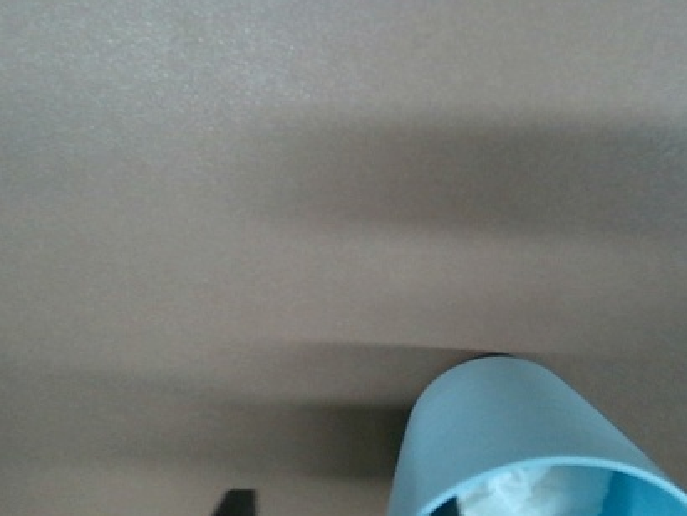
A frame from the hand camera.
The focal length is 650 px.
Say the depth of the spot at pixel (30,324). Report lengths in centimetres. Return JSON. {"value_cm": 21.1}
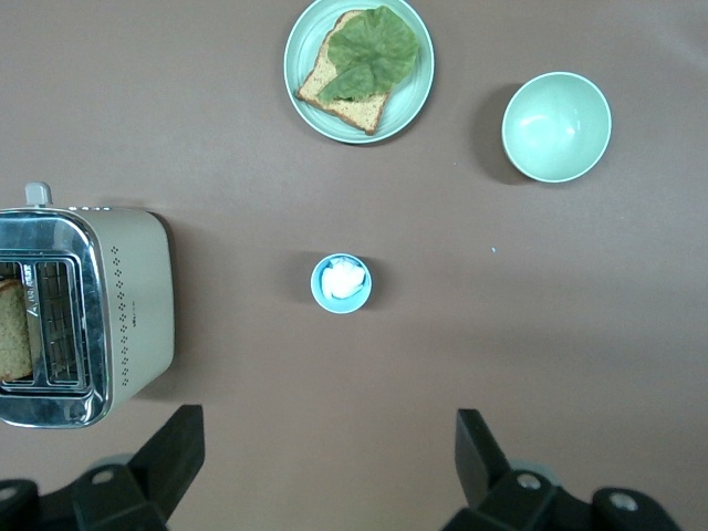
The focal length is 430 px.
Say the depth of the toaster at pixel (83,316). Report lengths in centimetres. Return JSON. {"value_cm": 46.9}
